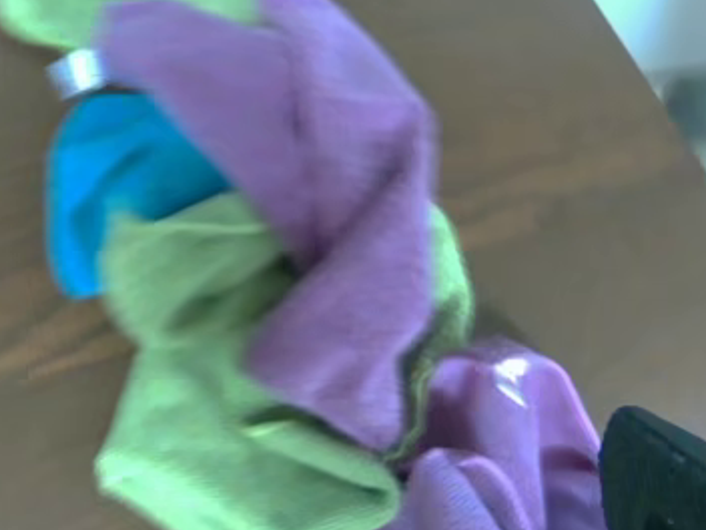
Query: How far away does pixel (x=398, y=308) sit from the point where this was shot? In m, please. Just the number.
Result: 0.293
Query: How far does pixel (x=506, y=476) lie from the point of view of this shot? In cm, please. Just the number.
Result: 29.3
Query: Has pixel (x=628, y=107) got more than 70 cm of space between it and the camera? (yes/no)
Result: no
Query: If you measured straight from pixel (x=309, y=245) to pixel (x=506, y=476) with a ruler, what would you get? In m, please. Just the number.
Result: 0.131
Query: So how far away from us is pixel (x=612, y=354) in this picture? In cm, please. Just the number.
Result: 42.5
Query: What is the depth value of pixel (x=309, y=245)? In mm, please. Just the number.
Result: 306
